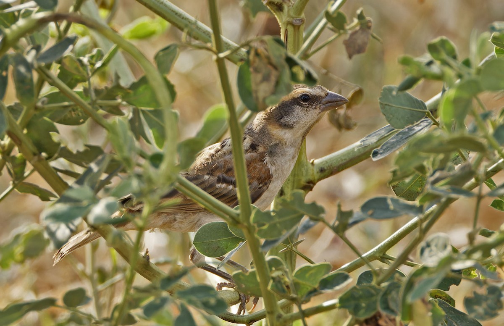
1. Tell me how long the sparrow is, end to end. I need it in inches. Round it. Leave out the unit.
6
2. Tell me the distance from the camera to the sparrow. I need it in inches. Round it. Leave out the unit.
15
